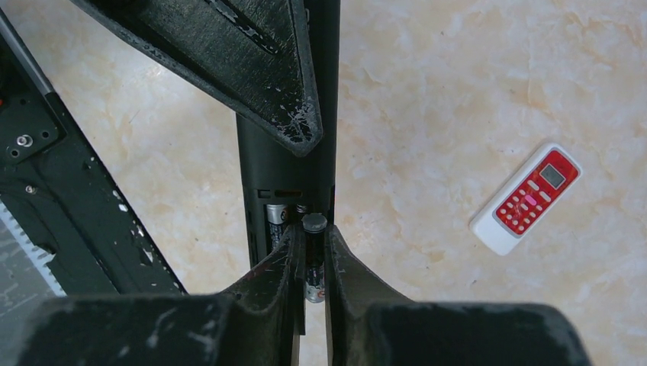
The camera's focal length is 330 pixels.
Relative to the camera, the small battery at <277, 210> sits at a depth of 13.9 cm.
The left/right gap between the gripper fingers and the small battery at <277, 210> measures 1.6 cm to the left.
